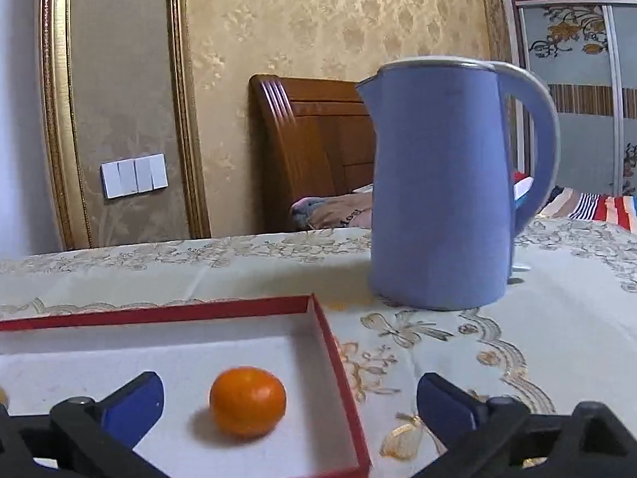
The orange fruit @ column 247, row 399 vs the lavender-blue kettle: which is smaller in real life?
[A] the orange fruit
[B] the lavender-blue kettle
A
Toward the orange fruit @ column 247, row 399 in the image: is the lavender-blue kettle moved up or down?
[A] down
[B] up
A
In the picture, would the orange fruit @ column 247, row 399 be moved right or left to get to the lavender-blue kettle?
[A] left
[B] right
B
Imagine the robot picked up the orange fruit @ column 247, row 399 and placed it at the lavender-blue kettle. Would it have moved the object closer to the camera or farther from the camera?
[A] closer
[B] farther
B
To land on the shallow red-rimmed tray @ column 45, row 361, should the lavender-blue kettle move up or down on screen?
[A] up
[B] down
B
